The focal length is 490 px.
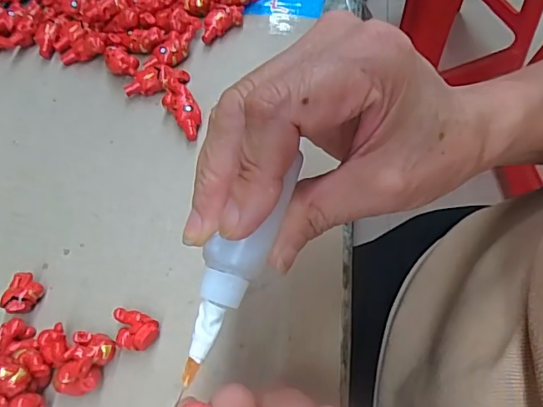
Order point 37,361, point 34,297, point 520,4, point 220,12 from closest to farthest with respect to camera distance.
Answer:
point 37,361, point 34,297, point 220,12, point 520,4

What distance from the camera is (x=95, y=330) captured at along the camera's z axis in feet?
0.82

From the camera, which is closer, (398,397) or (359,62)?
(359,62)

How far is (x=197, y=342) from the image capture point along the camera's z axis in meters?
0.17

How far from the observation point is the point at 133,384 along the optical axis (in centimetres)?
24.0

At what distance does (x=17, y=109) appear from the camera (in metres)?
0.32

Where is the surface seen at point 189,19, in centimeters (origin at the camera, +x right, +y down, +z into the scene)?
(-5.8, -13.0, 34.4)

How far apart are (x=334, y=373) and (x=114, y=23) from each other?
10.93 inches

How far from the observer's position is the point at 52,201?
0.943ft

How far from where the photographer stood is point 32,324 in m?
0.25

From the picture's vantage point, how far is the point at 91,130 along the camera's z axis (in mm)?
316

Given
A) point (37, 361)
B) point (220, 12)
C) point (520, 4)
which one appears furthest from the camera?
point (520, 4)

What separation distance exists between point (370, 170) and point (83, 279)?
0.567ft

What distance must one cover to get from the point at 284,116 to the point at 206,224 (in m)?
0.05

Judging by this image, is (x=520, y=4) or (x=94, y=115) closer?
(x=94, y=115)

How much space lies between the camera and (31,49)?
35.1cm

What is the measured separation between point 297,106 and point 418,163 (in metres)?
0.05

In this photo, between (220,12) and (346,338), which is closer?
(346,338)

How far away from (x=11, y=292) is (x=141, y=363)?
7.8 cm

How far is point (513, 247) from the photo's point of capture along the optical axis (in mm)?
288

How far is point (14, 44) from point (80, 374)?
24.5cm

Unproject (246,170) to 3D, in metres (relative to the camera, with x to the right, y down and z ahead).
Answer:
(-0.008, -0.011, 0.157)

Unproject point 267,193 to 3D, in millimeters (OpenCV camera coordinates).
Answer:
(-1, -3, 157)
